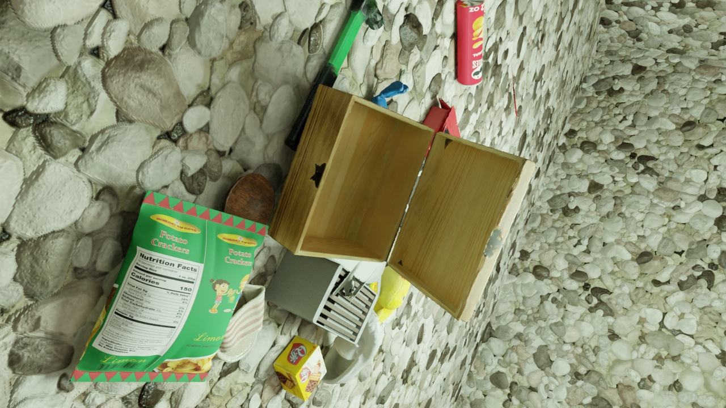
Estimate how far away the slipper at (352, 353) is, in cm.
119.7
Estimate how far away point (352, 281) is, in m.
0.951
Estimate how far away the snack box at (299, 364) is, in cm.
110.0
